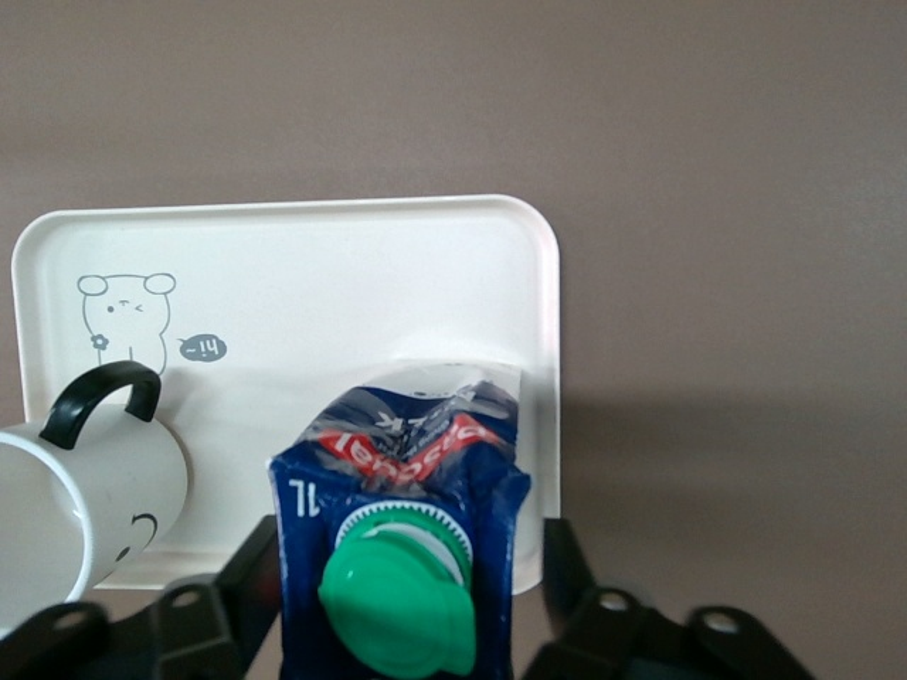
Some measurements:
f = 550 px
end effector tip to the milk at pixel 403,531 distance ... 0.05 meters
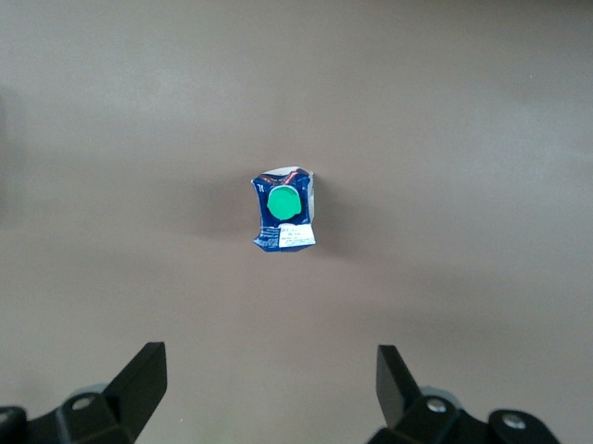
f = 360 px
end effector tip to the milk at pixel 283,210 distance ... 0.20 meters
